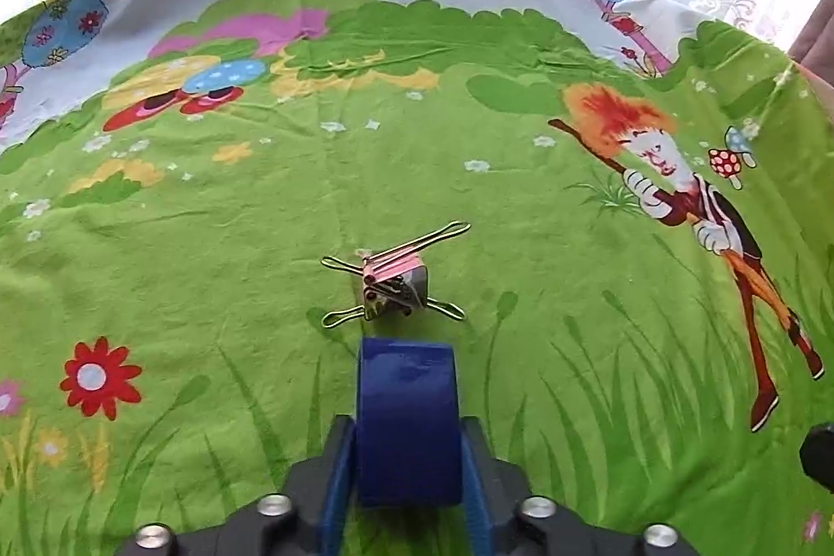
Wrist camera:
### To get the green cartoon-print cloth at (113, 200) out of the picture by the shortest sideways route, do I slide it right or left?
Left.

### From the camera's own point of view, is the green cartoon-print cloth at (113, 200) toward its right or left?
Left.

